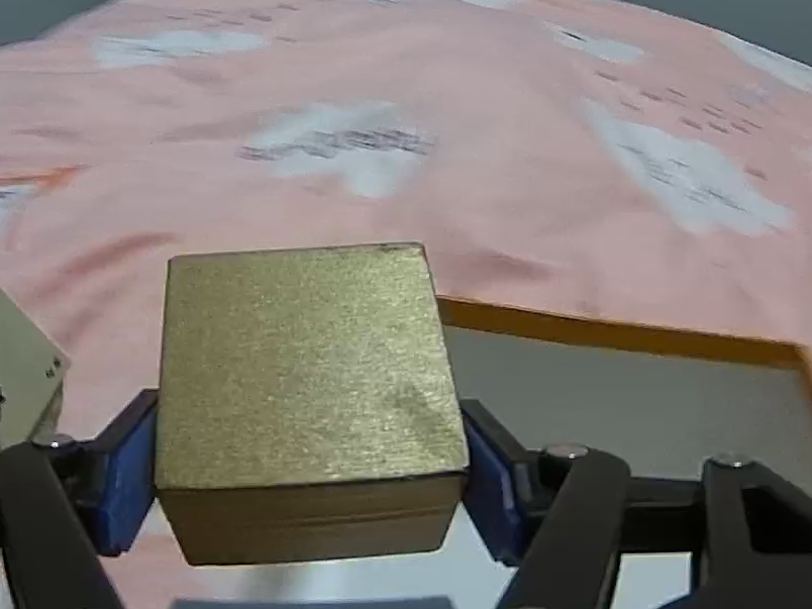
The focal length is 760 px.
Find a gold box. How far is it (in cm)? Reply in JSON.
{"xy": [311, 371], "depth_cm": 13.0}
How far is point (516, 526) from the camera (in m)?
0.09
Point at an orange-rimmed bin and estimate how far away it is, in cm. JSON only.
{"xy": [629, 340], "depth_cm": 33.4}
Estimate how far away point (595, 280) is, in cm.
54.0
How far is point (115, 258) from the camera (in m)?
0.52
